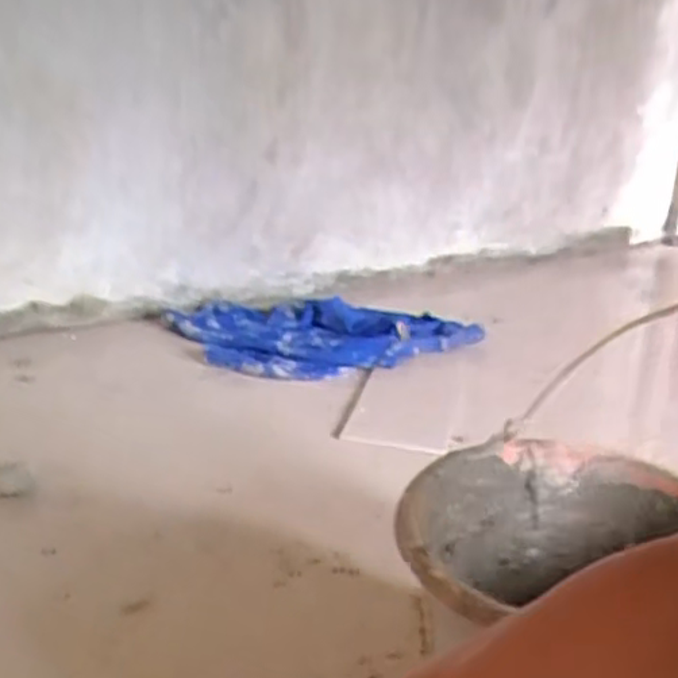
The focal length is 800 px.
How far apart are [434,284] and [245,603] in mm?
1529

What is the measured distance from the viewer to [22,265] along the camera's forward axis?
1474 millimetres

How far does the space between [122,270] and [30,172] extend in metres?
0.264

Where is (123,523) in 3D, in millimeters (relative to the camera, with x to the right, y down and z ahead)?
(-242, 207, 899)

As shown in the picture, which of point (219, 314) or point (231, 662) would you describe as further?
point (219, 314)

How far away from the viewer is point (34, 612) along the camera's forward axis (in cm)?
74.6

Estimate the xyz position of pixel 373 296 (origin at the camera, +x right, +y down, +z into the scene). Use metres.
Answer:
(0.090, -0.112, 2.111)

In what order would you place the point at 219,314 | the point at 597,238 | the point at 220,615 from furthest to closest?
the point at 597,238
the point at 219,314
the point at 220,615

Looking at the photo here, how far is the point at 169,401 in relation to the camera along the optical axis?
4.306 ft

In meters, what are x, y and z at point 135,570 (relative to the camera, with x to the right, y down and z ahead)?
(-0.209, 0.239, 0.826)

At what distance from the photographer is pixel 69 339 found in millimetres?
1430

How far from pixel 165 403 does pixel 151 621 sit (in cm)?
59.5

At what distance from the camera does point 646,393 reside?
154.0 cm

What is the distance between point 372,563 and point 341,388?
20.67 inches

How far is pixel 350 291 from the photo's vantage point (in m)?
2.072

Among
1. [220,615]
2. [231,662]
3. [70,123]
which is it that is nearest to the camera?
[231,662]

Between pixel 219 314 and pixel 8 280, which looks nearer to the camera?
pixel 8 280

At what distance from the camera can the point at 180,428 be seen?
122.9cm

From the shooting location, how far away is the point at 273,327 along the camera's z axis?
65.03 inches

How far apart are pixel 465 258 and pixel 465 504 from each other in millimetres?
1609

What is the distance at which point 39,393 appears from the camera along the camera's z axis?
50.29 inches

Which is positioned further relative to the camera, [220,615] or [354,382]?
[354,382]

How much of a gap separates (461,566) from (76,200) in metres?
1.130
